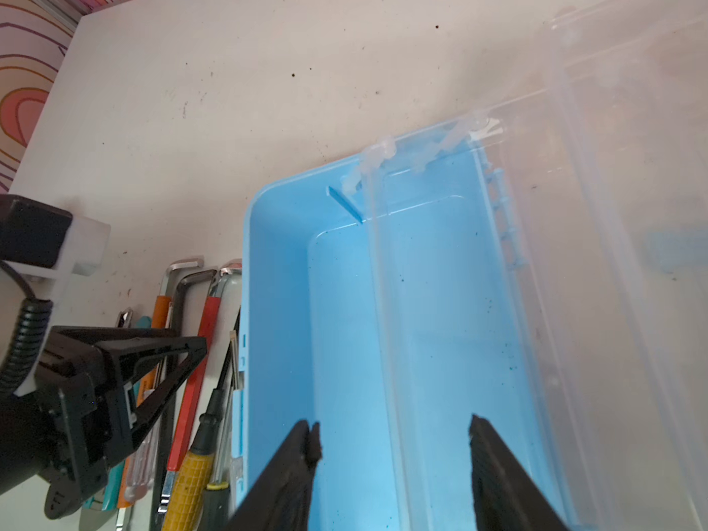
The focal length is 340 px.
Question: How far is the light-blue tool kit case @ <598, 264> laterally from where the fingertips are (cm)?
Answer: right: 13.5

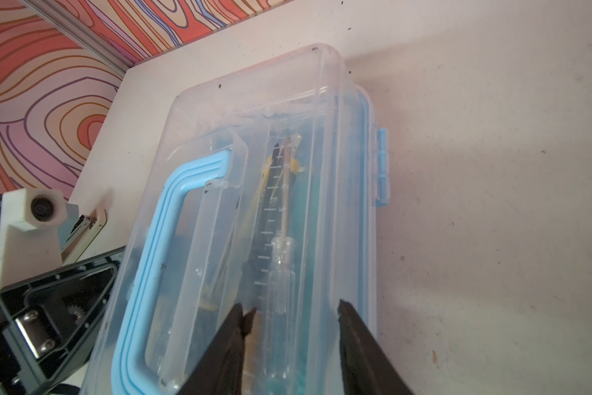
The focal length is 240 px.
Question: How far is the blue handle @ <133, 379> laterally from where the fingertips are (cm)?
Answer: left: 7.8

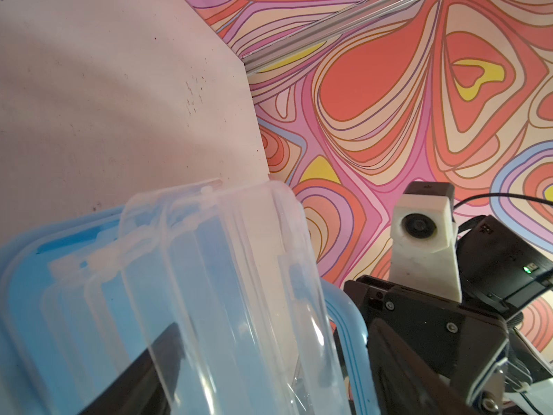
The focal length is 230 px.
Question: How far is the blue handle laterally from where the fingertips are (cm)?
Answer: right: 3.9

